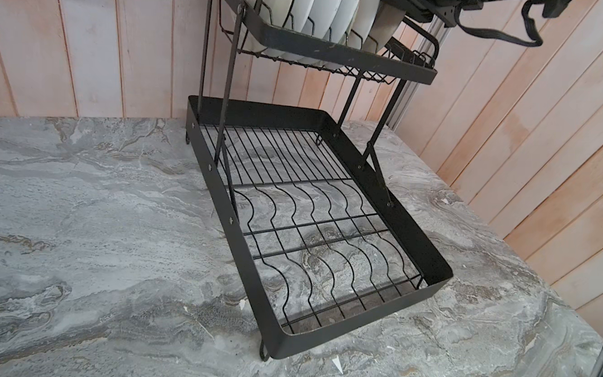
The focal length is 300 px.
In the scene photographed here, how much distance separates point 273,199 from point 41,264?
29.4 centimetres

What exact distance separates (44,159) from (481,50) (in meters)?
0.887

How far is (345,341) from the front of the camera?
0.365 m

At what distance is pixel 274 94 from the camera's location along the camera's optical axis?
2.316 feet

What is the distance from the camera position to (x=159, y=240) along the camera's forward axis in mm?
390

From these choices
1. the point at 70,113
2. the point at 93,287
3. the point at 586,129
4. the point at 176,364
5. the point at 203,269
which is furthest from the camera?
the point at 586,129

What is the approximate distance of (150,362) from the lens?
288 mm

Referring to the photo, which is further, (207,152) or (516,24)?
(516,24)

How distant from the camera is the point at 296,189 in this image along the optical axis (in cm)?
54.5

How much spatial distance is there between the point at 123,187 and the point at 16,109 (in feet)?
0.680

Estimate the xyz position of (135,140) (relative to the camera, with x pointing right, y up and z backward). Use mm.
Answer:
(-261, 67, -511)

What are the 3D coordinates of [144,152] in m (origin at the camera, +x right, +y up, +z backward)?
(-0.241, 0.049, -0.498)

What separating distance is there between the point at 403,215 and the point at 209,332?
1.094 feet

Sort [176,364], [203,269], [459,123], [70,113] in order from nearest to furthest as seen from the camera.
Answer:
[176,364] < [203,269] < [70,113] < [459,123]

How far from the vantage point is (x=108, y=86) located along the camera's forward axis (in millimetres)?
533

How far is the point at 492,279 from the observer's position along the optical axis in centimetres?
55.2

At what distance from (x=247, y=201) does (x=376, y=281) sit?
231mm

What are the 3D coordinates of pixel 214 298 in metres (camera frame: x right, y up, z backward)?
(-0.102, -0.123, -0.356)

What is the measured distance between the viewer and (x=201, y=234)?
417 mm

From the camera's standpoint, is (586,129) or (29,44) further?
(586,129)

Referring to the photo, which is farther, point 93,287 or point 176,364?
point 93,287

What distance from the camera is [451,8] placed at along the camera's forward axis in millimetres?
321

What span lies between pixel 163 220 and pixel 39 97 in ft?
0.894
